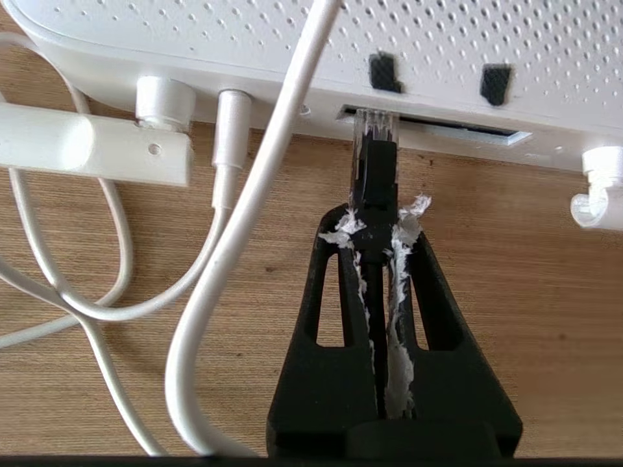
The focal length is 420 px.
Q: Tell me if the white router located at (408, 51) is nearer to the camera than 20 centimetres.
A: yes
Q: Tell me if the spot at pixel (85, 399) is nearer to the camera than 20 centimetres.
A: yes
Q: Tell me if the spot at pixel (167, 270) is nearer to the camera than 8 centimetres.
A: no
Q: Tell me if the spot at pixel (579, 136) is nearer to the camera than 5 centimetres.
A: no
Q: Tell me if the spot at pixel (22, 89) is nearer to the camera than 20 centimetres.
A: yes
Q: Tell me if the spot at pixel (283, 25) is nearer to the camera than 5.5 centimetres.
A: no
